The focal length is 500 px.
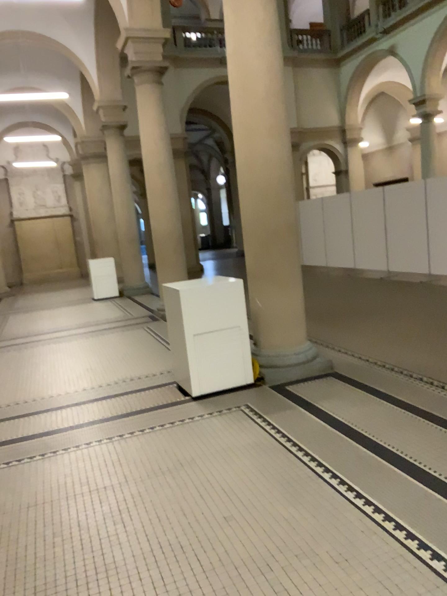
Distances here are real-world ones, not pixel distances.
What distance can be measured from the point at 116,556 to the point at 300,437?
148 centimetres

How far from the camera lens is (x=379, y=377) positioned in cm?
437

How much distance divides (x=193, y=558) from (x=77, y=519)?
79cm

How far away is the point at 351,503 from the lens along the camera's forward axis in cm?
256

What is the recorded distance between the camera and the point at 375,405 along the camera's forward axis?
12.6ft

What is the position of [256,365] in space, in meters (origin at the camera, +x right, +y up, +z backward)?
(0.30, -0.66, -4.73)

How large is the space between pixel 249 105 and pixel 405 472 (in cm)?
325

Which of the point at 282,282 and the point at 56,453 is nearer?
the point at 56,453

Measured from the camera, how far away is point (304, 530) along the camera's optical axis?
2.38 m

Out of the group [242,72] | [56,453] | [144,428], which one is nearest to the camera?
[56,453]

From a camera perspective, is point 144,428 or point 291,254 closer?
point 144,428

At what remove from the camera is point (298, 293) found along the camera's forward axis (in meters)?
4.80

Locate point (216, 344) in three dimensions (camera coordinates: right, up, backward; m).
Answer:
(-0.07, -0.43, -4.44)

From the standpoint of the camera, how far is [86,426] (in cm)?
404

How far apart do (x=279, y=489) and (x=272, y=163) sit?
284 centimetres

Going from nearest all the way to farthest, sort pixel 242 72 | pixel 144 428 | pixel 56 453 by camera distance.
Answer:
1. pixel 56 453
2. pixel 144 428
3. pixel 242 72

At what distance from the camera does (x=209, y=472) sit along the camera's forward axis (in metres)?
3.05

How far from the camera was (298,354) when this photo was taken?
4.79 metres

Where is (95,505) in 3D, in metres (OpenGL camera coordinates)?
(-0.73, -1.19, -2.83)

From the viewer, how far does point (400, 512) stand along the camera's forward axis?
2.43 metres

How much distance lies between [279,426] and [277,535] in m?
1.27

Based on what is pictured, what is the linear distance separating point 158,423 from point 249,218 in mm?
1993
